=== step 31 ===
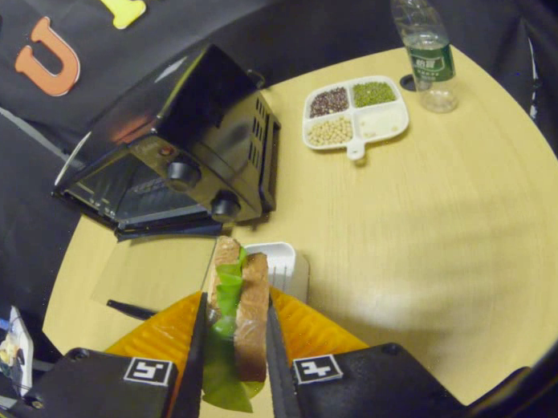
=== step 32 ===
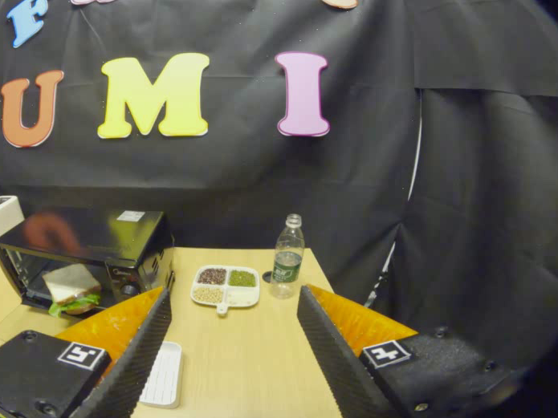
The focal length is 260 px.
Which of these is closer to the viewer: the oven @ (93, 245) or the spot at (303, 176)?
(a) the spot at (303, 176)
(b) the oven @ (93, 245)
b

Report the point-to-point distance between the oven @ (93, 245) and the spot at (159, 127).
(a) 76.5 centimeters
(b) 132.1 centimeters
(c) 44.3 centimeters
c

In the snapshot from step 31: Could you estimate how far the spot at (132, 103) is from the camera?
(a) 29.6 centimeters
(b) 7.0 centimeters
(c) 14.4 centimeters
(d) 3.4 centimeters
a

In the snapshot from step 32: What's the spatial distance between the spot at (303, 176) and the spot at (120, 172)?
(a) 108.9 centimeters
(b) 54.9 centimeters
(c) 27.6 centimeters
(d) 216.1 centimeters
b

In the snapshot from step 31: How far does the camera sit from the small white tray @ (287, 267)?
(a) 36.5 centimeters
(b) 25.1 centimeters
b

